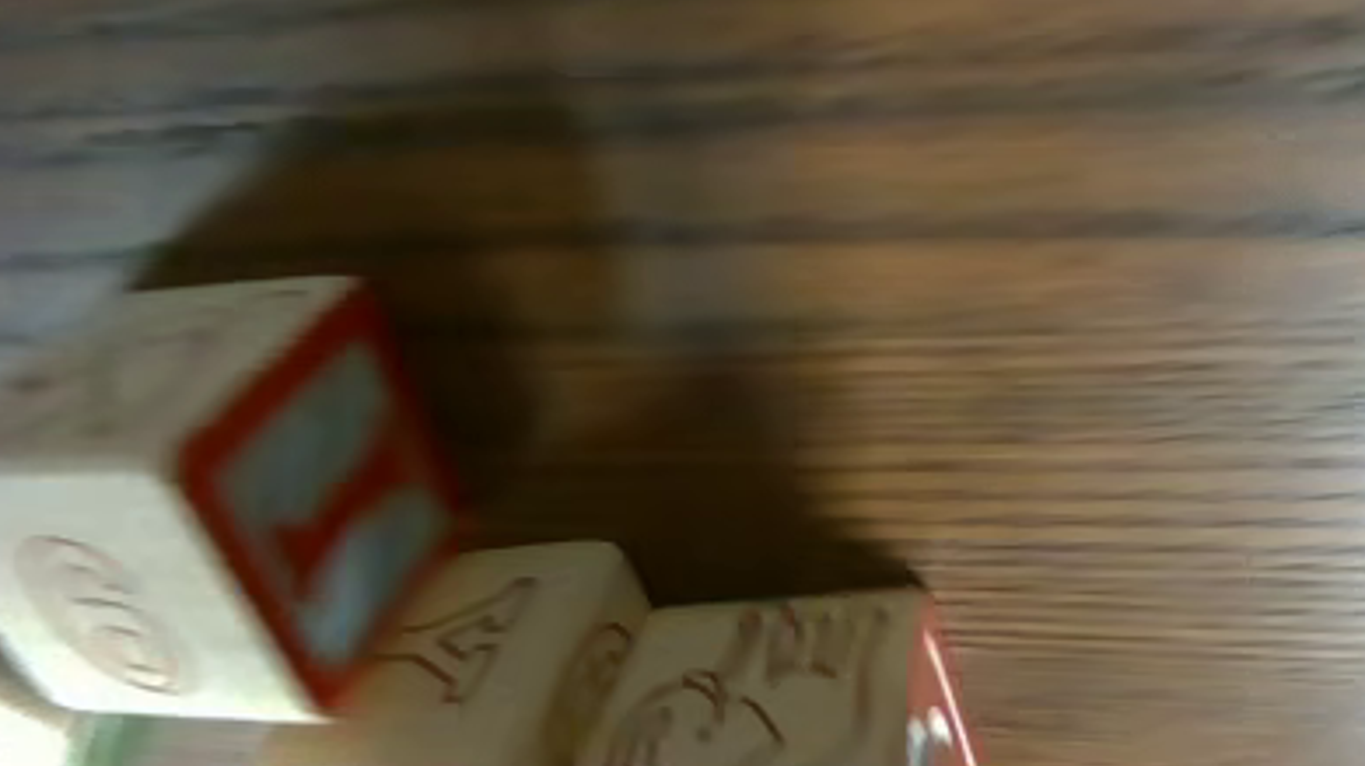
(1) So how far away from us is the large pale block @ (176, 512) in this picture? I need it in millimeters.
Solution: 86
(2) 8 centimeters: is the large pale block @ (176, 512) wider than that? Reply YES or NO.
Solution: NO
